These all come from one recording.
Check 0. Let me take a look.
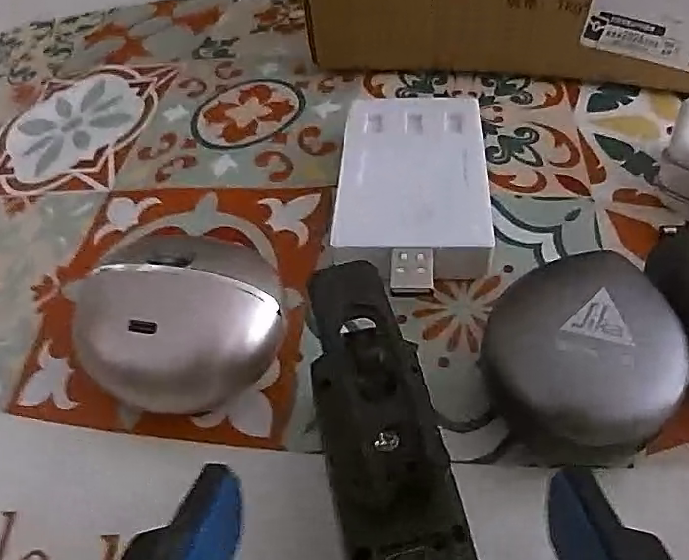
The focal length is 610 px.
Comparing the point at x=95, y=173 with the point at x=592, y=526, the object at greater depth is the point at x=95, y=173.
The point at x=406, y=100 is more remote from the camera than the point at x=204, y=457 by six centimetres.
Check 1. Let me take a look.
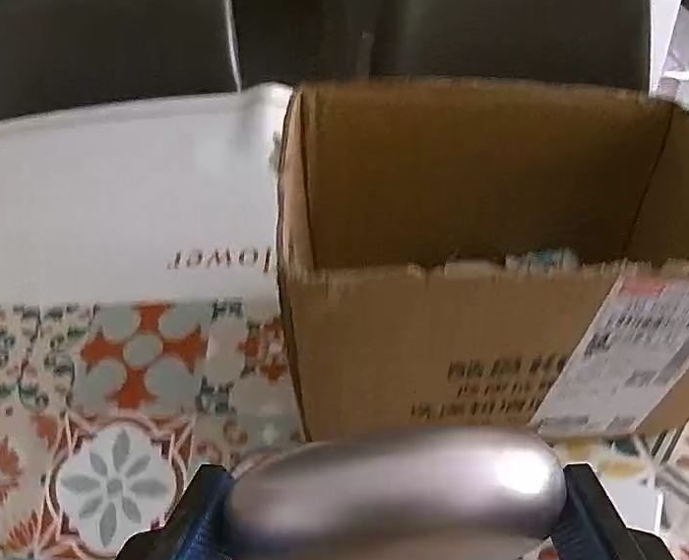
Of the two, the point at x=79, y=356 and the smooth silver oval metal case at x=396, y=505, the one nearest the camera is the smooth silver oval metal case at x=396, y=505.
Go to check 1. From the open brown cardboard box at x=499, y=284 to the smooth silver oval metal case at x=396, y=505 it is fifteen centimetres.
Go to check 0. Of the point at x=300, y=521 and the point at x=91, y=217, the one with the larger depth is the point at x=91, y=217.
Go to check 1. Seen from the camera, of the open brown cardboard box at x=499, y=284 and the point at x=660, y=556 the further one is the open brown cardboard box at x=499, y=284.
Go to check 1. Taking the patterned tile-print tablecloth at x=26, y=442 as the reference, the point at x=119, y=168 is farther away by twenty centimetres.
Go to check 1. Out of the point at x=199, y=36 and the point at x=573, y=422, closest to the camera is the point at x=573, y=422.
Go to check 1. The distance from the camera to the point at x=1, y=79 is sixty-six centimetres.
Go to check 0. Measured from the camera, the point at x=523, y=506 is fourteen centimetres away.
